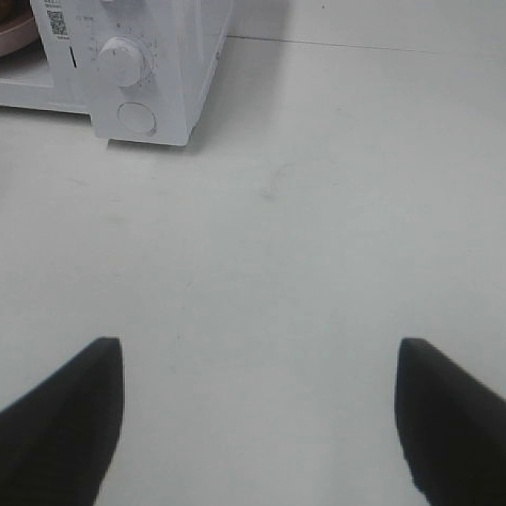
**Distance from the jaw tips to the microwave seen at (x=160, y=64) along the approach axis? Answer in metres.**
0.381

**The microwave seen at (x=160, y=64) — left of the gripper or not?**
Yes

